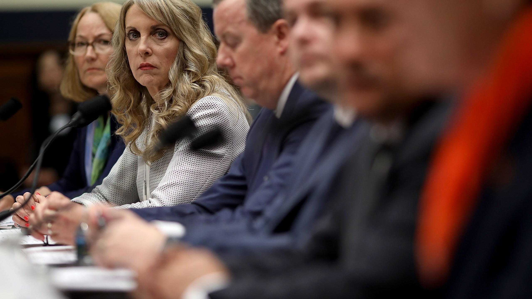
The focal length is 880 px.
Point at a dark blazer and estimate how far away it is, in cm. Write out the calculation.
Position in the image: (252, 166)
Opposite edges: (182, 222), (322, 101)
Size in pixels = sqrt((322 - 182)^2 + (222 - 101)^2) = 185 px
Physical size ≈ 33.8 cm
Depth = focal length * physical size / size in pixels = 880 * 33.8 / 185 = 160.8 cm
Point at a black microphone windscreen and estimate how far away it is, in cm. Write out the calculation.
Position in the image: (90, 110)
Opposite edges: (71, 123), (108, 98)
Size in pixels = sqrt((108 - 71)^2 + (123 - 98)^2) = 45 px
Physical size ≈ 8.6 cm
Depth = focal length * physical size / size in pixels = 880 * 8.6 / 45 = 168.2 cm
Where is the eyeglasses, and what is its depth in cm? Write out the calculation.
Position in the image: (95, 44)
Opposite edges: (68, 48), (112, 45)
Size in pixels = sqrt((112 - 68)^2 + (48 - 45)^2) = 44 px
Physical size ≈ 12.5 cm
Depth = focal length * physical size / size in pixels = 880 * 12.5 / 44 = 250.0 cm
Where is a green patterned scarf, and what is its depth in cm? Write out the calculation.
Position in the image: (100, 147)
Opposite edges: (93, 183), (102, 115)
Size in pixels = sqrt((102 - 93)^2 + (183 - 115)^2) = 69 px
Physical size ≈ 18.7 cm
Depth = focal length * physical size / size in pixels = 880 * 18.7 / 69 = 238.5 cm
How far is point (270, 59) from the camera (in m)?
1.592
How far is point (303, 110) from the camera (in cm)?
153.9
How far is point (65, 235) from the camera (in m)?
1.578
